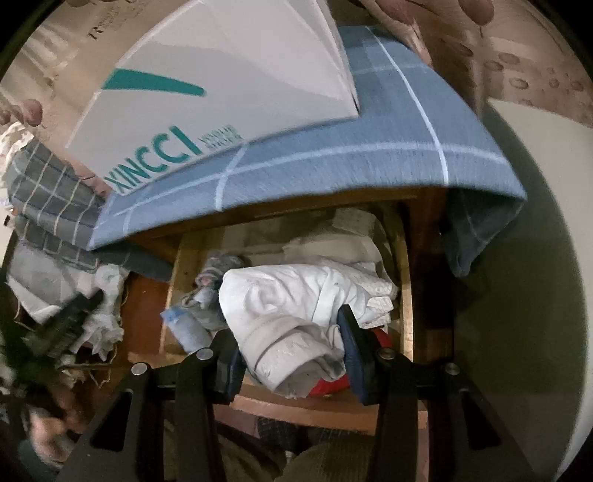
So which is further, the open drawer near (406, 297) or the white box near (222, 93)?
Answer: the open drawer
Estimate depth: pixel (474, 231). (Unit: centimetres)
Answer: about 14.2 cm
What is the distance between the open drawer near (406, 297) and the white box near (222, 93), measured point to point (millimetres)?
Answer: about 240 mm
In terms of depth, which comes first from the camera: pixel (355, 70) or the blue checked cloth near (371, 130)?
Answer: the blue checked cloth near (371, 130)
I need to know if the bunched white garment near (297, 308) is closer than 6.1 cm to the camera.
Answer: no
